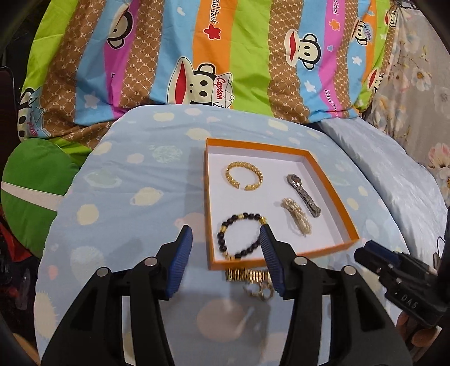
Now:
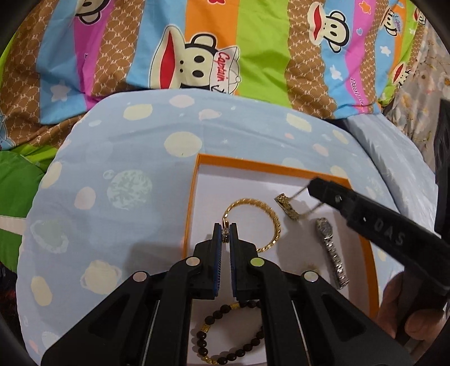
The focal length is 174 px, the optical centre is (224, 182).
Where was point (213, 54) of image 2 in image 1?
[213, 79]
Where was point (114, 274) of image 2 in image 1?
[157, 194]
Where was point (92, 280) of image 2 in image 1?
[140, 199]
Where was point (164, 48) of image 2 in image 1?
[178, 74]
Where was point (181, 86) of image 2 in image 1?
[191, 102]
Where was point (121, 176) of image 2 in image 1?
[161, 148]
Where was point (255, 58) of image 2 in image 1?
[244, 80]
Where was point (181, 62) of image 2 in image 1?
[191, 85]
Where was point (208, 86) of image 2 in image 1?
[211, 103]
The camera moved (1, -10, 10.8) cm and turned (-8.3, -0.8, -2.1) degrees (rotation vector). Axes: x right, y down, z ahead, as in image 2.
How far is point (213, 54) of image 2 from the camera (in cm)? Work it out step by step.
Same point in image 1: (213, 79)
Lens distortion: too large to triangulate
Depth by eye ≈ 32.2 cm
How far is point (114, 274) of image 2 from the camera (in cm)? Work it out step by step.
Same point in image 1: (157, 194)
Lens distortion: too large to triangulate
Depth by eye ≈ 11.2 cm
